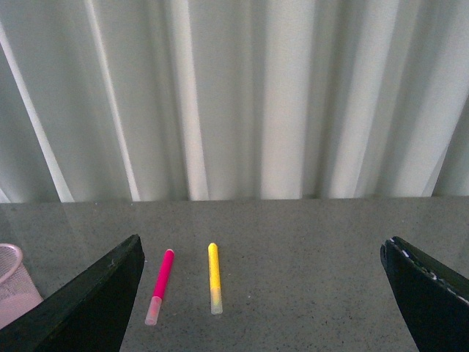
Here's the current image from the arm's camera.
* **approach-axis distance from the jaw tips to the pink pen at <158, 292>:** 208 mm
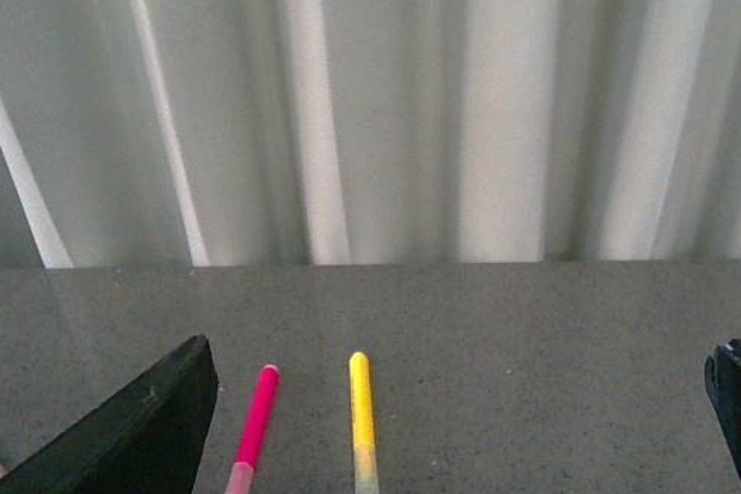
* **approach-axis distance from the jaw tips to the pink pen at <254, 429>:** 230 mm
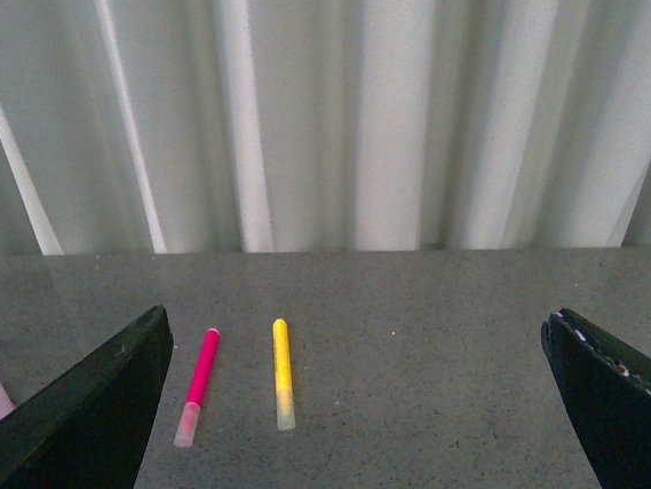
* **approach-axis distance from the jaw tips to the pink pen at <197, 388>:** 216 mm
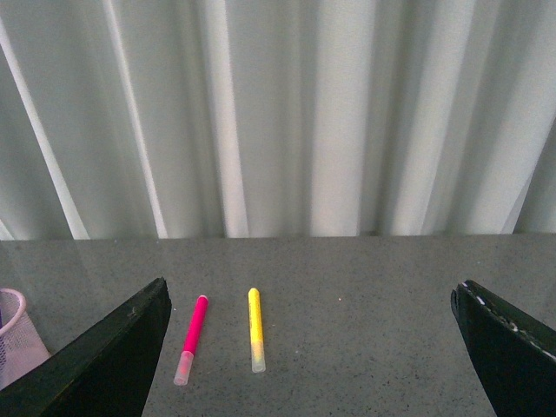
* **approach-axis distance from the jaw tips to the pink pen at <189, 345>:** 210 mm
